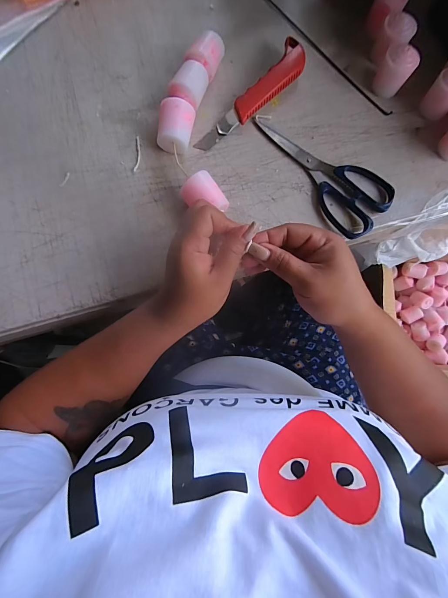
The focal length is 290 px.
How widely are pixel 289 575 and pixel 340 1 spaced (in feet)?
1.990

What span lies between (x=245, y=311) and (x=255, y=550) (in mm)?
373

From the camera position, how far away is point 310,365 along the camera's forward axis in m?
0.411

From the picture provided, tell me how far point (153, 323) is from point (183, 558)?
0.163 meters

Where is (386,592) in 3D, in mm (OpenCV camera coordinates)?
(78, 140, 139)

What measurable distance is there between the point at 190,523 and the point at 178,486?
0.019 metres

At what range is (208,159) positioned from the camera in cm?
33.9

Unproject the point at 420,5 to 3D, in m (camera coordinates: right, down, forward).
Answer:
(0.267, -0.397, 0.395)

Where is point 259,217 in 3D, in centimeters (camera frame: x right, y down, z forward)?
(4.1, -9.3, 33.3)

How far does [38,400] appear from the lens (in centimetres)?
26.5

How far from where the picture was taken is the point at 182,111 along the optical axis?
31.0 cm

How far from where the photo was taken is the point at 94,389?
0.872 ft

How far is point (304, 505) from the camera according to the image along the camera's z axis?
172 millimetres

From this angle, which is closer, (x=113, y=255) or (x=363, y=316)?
(x=363, y=316)

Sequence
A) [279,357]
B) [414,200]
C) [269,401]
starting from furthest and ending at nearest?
[279,357], [414,200], [269,401]

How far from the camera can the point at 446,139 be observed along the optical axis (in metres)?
0.344

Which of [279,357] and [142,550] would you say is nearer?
[142,550]

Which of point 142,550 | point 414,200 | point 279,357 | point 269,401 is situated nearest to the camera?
point 142,550

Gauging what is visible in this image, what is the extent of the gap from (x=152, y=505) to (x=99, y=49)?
1.565 ft

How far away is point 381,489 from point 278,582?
0.076 m

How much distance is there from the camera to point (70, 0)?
1.196ft

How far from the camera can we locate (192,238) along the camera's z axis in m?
0.238

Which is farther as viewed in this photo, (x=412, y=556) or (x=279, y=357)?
(x=279, y=357)
